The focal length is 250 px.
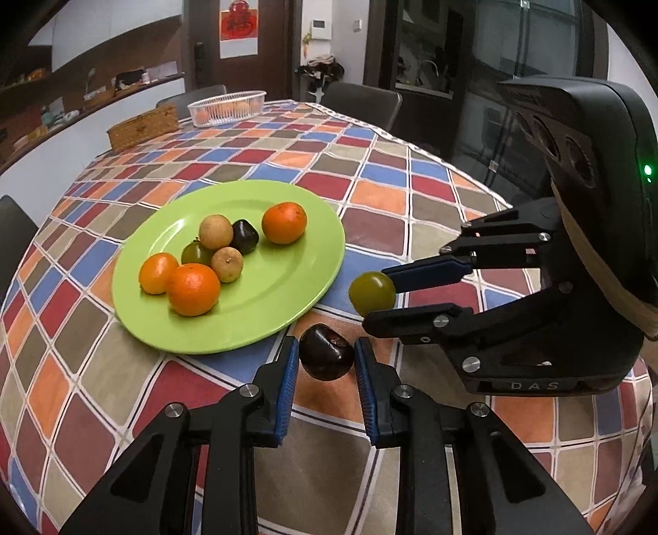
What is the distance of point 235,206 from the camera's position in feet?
0.86

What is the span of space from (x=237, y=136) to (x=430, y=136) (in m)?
2.21

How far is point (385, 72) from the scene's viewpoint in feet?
4.50

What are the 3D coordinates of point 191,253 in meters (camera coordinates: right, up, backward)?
(-0.109, 0.021, -0.182)

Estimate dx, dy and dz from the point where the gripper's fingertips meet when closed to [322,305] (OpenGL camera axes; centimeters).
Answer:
(-0.2, 1.6, -5.7)

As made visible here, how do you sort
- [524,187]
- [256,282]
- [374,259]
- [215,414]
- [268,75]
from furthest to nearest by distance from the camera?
1. [268,75]
2. [524,187]
3. [374,259]
4. [256,282]
5. [215,414]

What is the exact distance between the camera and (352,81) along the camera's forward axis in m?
1.54

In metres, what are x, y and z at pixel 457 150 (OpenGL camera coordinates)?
(0.753, 0.743, -1.168)

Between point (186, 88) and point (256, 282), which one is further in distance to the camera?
point (186, 88)

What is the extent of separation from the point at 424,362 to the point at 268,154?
15.72 inches

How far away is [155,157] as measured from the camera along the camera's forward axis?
1.438ft

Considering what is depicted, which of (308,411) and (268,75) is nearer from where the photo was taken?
(308,411)

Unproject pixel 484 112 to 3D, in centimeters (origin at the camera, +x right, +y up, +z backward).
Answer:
(82.0, 86.6, -90.3)

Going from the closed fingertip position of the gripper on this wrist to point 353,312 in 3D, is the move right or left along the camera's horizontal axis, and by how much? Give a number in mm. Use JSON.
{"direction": "right", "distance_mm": 20}

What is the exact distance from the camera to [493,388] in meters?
0.07

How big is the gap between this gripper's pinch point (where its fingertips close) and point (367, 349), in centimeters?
2.8

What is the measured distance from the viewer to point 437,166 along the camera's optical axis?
0.41m

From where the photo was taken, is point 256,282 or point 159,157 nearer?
point 256,282

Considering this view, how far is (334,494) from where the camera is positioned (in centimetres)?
10.1

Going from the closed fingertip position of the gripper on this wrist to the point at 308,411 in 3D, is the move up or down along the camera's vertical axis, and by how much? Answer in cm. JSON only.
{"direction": "down", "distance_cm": 4.3}

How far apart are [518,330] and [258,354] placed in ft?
0.49

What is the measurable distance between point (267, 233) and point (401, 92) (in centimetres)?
209.7

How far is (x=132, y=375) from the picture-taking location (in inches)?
5.30

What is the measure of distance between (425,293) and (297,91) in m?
2.33

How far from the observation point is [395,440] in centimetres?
6.6

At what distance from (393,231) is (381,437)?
220 millimetres

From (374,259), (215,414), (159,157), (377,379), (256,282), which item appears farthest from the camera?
(159,157)
